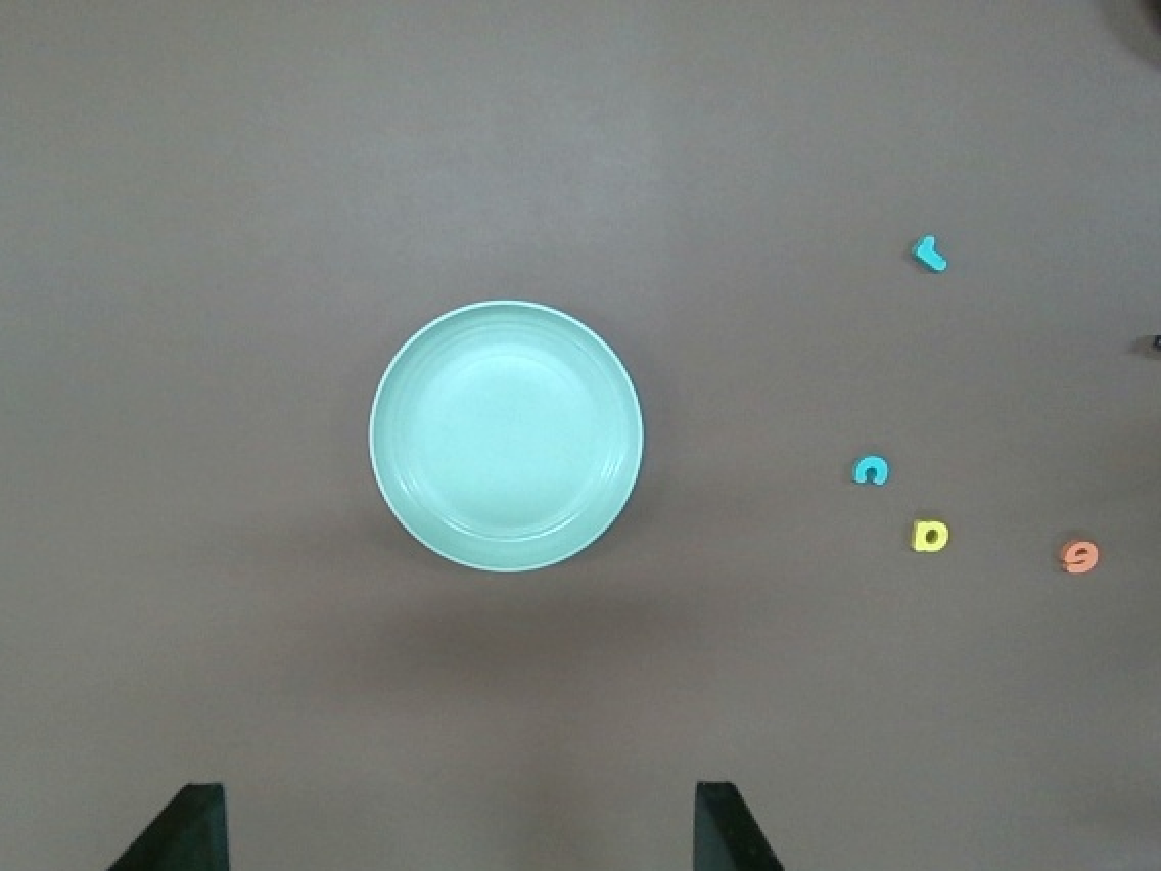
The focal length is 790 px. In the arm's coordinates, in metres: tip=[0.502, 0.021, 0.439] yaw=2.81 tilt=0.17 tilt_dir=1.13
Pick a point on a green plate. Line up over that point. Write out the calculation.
Green plate: at (503, 434)
Going straight down, the gripper lands at: (509, 435)
Offset right in the image ≈ -0.004 m
Offset up in the image ≈ 0.001 m
Image right, in the arm's axes = (cos(yaw), sin(yaw)) = (cos(2.81), sin(2.81)) = (-0.946, 0.326)
Image up, in the arm's axes = (-sin(yaw), cos(yaw)) = (-0.326, -0.946)
Move = offset right × image right + offset up × image up = -0.004 × (-0.946, 0.326) + 0.001 × (-0.326, -0.946) = (0.003, -0.002) m
Target = tip + move = (0.502, 0.021) + (0.003, -0.002) = (0.505, 0.019) m
Distance to move = √(0.003² + (-0.002)²) = 0.004 m
Lined up before moving (within 0.02 m)? 0.004 < 0.02, so yes
